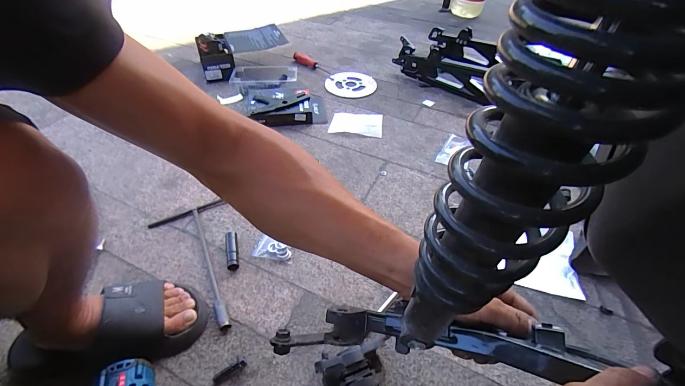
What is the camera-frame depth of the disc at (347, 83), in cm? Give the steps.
Edges: (324, 85), (377, 85)
Real size parallel to the image plane ~ 18.3 cm
Size in the image = 377 - 324 = 53 px
Focal length ~ 320 px
Depth = focal length * real size / size in the image = 320 * 18.3 / 53 = 110.5 cm
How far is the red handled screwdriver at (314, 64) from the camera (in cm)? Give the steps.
Edges: (292, 57), (331, 73)
Real size parallel to the image plane ~ 15.2 cm
Size in the image = sqrt((331 - 292)**2 + (73 - 57)**2) = 42 px
Depth = focal length * real size / size in the image = 320 * 15.2 / 42 = 115.8 cm
